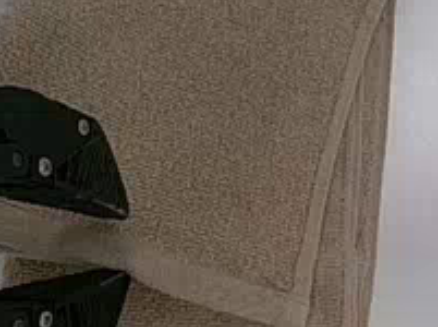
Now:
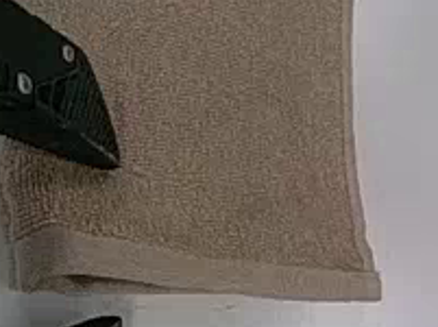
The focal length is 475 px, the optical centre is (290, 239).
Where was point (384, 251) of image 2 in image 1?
out of view
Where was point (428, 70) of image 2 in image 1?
out of view
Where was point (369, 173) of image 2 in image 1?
out of view
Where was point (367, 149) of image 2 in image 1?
out of view
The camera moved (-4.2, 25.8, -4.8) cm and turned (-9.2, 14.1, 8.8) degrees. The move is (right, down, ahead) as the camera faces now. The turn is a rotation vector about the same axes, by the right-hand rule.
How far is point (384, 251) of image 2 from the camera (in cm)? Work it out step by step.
In image 1: out of view, so can't triangulate
Depth ≈ 29.8 cm
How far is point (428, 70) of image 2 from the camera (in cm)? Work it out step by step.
In image 1: out of view, so can't triangulate
Depth ≈ 34.0 cm
